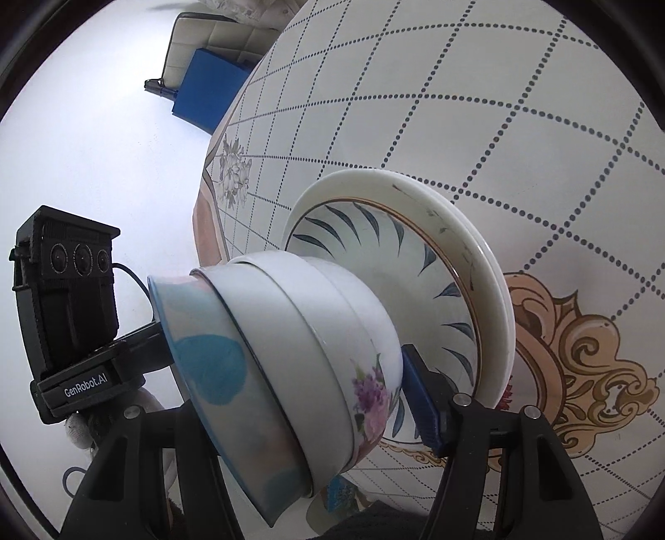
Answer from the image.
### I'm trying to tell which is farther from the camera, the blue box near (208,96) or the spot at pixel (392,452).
The more distant is the blue box near (208,96).

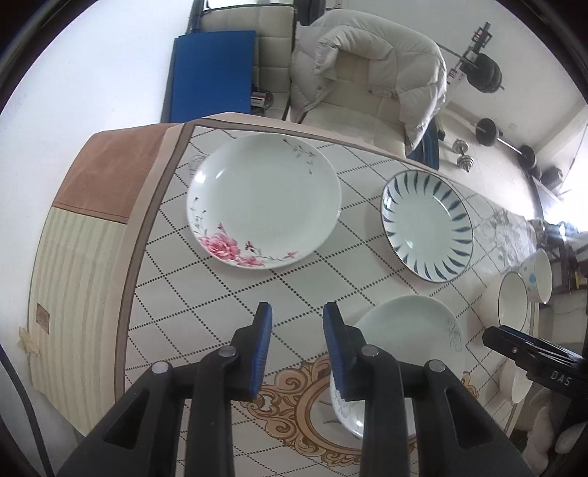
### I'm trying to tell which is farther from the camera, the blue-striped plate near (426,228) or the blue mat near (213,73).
The more distant is the blue mat.

